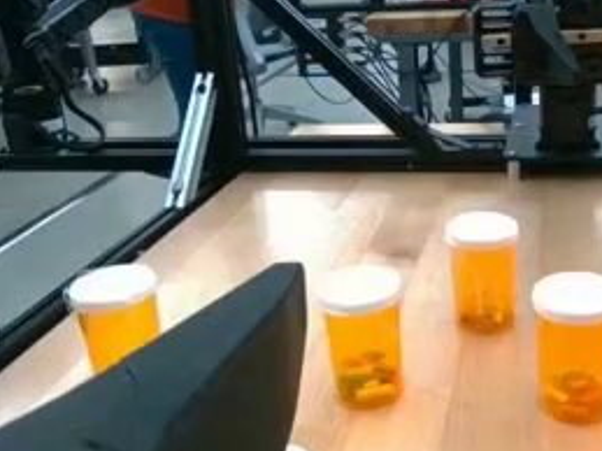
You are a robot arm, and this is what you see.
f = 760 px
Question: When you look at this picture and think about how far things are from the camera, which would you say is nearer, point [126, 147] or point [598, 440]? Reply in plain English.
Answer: Point [598, 440] sits closer.

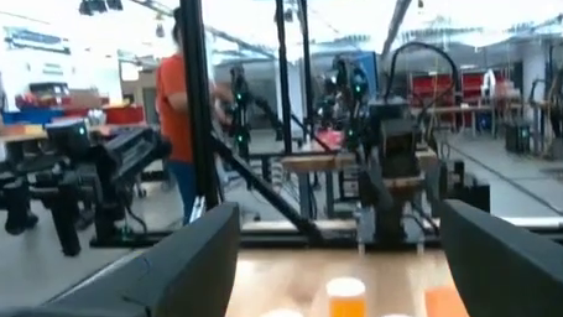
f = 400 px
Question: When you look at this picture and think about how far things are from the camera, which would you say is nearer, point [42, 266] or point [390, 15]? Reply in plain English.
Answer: Point [42, 266] sits closer.

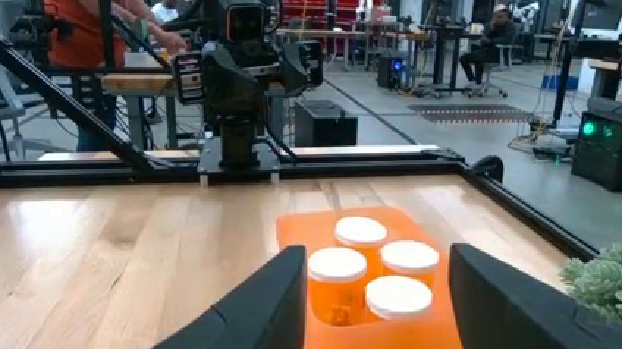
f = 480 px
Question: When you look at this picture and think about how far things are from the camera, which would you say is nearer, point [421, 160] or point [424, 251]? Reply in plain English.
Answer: Point [424, 251] sits closer.

